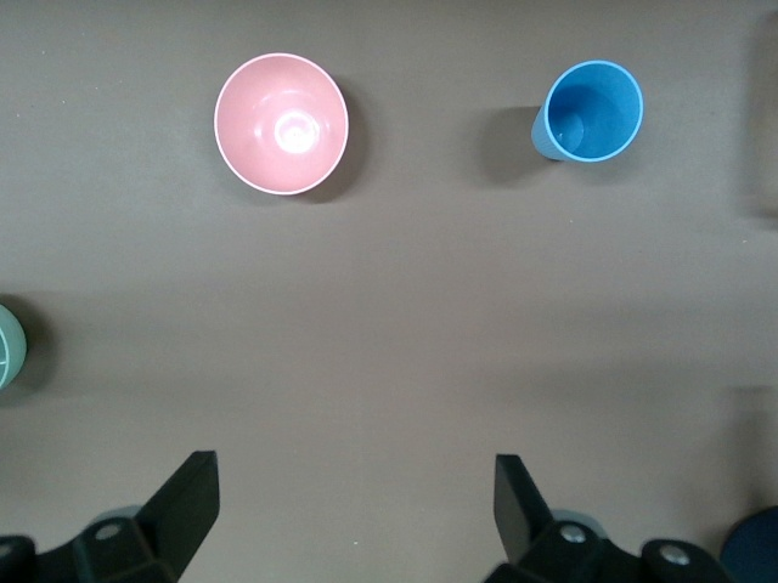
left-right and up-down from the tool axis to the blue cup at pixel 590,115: 216 mm to the right, 203 mm up.
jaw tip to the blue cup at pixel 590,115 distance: 448 mm.
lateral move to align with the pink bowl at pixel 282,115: 104 mm to the left.
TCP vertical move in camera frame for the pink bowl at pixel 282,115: Up.
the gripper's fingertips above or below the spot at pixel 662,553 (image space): Above.
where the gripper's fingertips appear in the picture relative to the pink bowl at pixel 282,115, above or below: Below.
